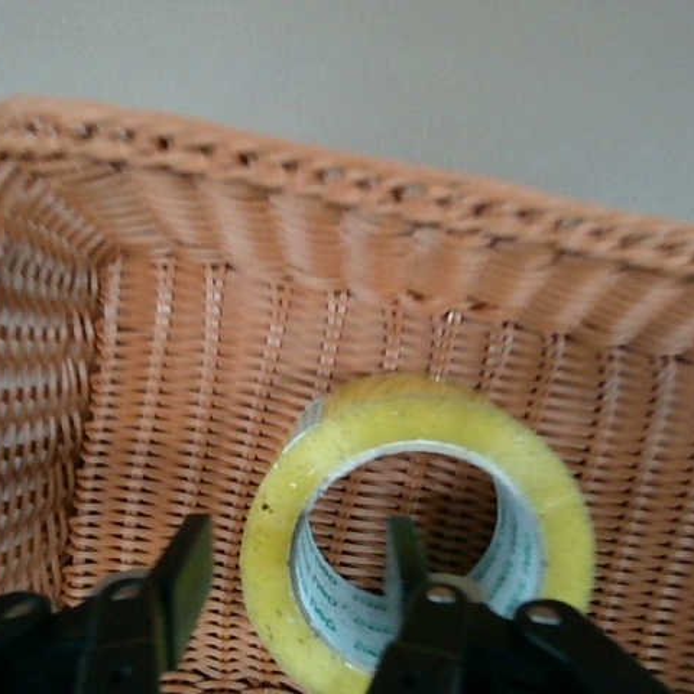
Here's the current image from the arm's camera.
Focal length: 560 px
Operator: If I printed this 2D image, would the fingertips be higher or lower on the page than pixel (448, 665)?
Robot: higher
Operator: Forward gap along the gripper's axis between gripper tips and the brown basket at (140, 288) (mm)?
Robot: 68
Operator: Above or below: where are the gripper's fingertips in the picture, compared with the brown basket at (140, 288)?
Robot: below
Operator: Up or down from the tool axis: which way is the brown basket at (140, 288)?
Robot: up
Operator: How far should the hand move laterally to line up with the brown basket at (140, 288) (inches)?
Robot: left: 2.6
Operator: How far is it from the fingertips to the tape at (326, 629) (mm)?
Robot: 39
